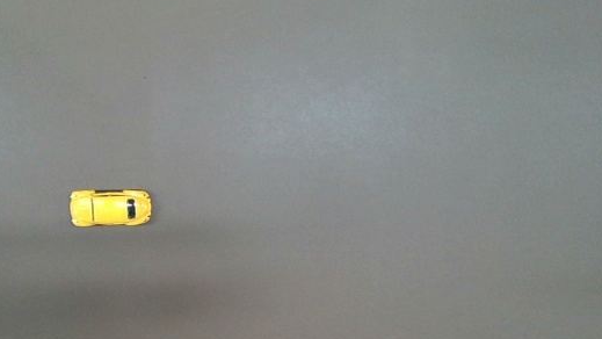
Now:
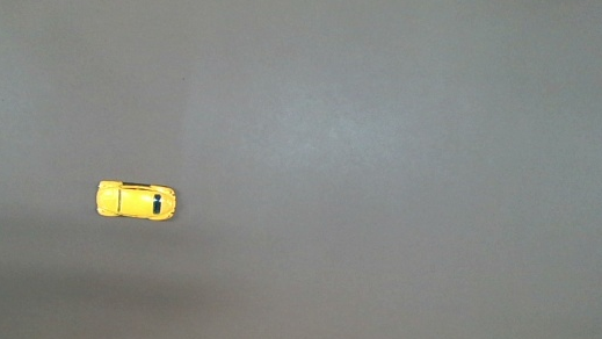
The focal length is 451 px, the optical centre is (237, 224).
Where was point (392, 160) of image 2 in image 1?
[369, 138]
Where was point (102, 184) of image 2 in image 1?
[74, 194]
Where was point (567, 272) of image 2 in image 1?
[563, 233]
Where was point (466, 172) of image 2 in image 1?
[447, 141]
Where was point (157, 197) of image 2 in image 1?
[130, 202]
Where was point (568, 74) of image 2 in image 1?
[542, 28]
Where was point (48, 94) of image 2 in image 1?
[9, 109]
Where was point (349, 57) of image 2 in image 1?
[313, 36]
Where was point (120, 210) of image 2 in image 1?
[94, 219]
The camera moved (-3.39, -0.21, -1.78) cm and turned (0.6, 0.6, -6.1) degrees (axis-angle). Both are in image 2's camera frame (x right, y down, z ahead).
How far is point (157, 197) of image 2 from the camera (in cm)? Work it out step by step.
In image 1: (130, 202)
Lens distortion: small
With the camera's turn undone = (130, 202) rotated by (-0.6, -0.6, 6.1) degrees = (128, 195)
Shift in x = 128 − 157 = -29 px
Pixels from centre = 128 − 237 = -109 px
Depth = (focal length × move right − pixels from centre × move ahead) / shift = (451 × (-3.39) − (-109) × (-1.78)) / (-29) = (-1528.89 − 194.02) / (-29) = -1722.91 / (-29) = 59.4 cm
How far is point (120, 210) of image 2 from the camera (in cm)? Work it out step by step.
In image 1: (94, 219)
Lens distortion: small
With the camera's turn undone = (94, 219) rotated by (-0.6, -0.6, 6.1) degrees = (90, 208)
Shift in x = 90 − 120 = -30 px
Pixels from centre = 90 − 237 = -147 px
Depth = (focal length × move right − pixels from centre × move ahead) / shift = (451 × (-3.39) − (-147) × (-1.78)) / (-30) = (-1528.89 − 261.66) / (-30) = -1790.55 / (-30) = 59.7 cm
